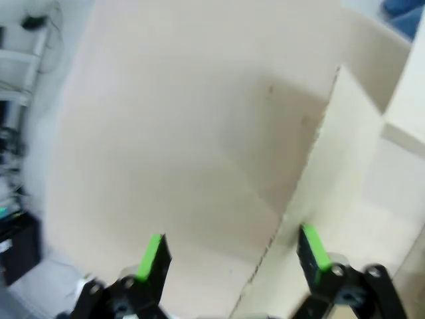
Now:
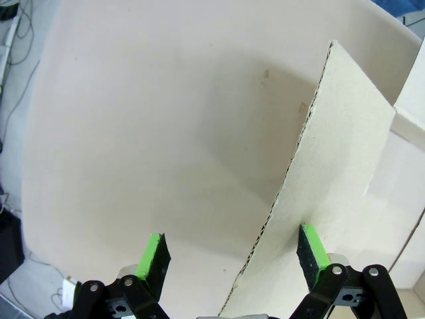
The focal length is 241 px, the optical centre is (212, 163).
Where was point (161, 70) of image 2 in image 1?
[179, 85]
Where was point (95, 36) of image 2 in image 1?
[122, 52]
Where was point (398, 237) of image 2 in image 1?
[402, 249]
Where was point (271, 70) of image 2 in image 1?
[277, 85]
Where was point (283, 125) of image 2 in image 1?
[287, 136]
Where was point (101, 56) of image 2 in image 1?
[127, 70]
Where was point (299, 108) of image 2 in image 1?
[302, 120]
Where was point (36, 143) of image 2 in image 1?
[64, 145]
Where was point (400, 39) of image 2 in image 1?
[403, 53]
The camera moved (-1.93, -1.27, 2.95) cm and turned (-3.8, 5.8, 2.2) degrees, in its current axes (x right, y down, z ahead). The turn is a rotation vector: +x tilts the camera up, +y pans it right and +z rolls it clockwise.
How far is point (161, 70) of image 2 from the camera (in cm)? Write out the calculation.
Match in image 1: (179, 85)
Lens distortion: too large to triangulate
Estimated depth: about 27.0 cm
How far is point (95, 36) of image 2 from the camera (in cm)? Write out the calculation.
Match in image 1: (122, 52)
Lens distortion: too large to triangulate
Estimated depth: about 26.3 cm
